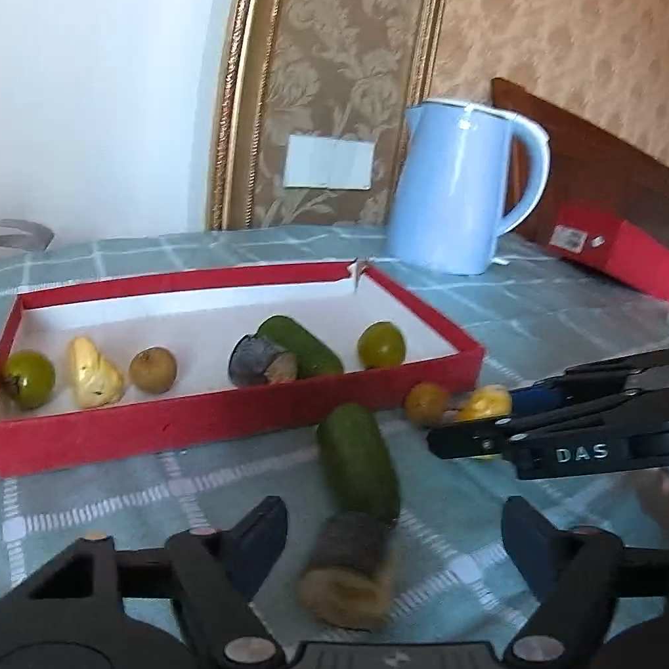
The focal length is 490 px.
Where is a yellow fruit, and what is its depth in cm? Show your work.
Pixel: (485, 403)
Edge pixels: (461, 405), (511, 399)
Size in pixels = √((511 − 461)² + (405 − 399)²) = 50 px
Physical size ≈ 2.8 cm
Depth = focal length × physical size / size in pixels = 490 × 2.8 / 50 = 27.4 cm
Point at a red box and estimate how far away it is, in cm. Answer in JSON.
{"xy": [230, 424], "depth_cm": 24.9}
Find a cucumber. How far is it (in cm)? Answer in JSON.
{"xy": [358, 469], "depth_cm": 21.8}
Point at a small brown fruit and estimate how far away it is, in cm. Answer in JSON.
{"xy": [427, 403], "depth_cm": 29.3}
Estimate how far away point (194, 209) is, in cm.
72.6
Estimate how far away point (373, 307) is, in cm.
44.6
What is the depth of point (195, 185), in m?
0.707
